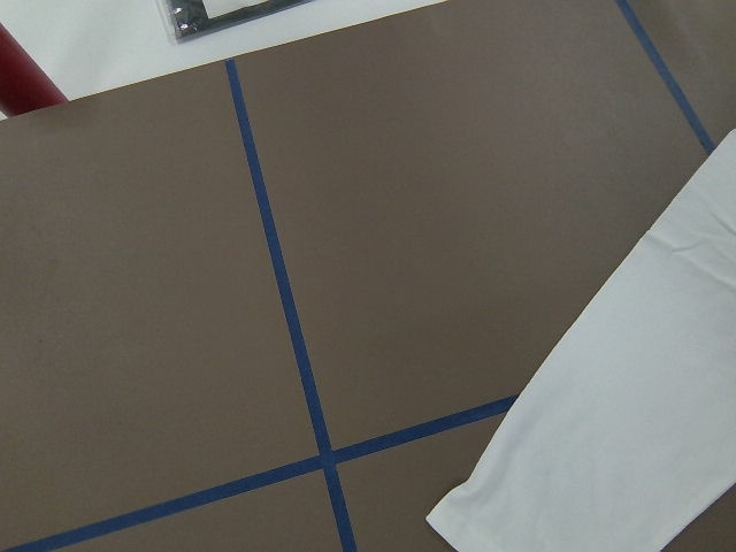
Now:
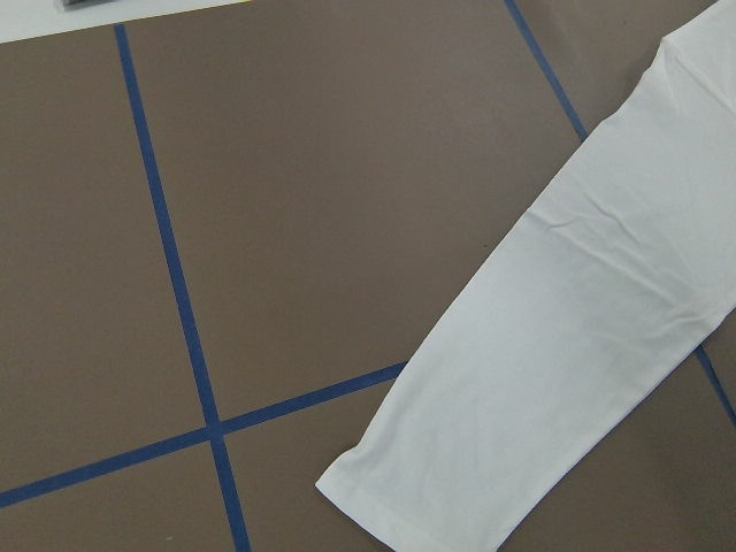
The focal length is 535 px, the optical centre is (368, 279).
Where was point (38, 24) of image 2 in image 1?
[153, 57]
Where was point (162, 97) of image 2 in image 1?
[271, 128]
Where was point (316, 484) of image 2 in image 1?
[427, 519]
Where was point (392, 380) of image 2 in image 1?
[501, 414]
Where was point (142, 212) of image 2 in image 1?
[255, 243]
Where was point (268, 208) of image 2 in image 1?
[374, 237]
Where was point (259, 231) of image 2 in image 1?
[365, 260]
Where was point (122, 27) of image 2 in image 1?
[232, 62]
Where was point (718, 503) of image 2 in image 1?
out of view
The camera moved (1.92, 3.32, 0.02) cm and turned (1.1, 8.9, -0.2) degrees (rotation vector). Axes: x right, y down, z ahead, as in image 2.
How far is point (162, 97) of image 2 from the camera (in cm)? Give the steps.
Match in image 1: (271, 128)
Lens distortion: small
Without the rotation = (271, 128) rotated by (-1.1, -8.9, 0.2) degrees = (183, 133)
Parallax in y = 133 - 97 = 36 px
Pixels from centre = 133 - 279 = -146 px
Depth = (focal length × move down - pixels from centre × move ahead) / parallax = (535 × 3.32 - (-146) × 0.02) / 36 = (1776.2 - (-2.92)) / 36 = 1779.12 / 36 = 49.4 cm
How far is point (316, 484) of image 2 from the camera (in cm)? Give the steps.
Match in image 1: (427, 519)
Lens distortion: small
Without the rotation = (427, 519) rotated by (-1.1, -8.9, 0.2) degrees = (343, 530)
Parallax in y = 530 - 484 = 46 px
Pixels from centre = 530 - 279 = 251 px
Depth = (focal length × move down - pixels from centre × move ahead) / parallax = (535 × 3.32 - 251 × 0.02) / 46 = (1776.2 - 5.02) / 46 = 1771.18 / 46 = 38.5 cm
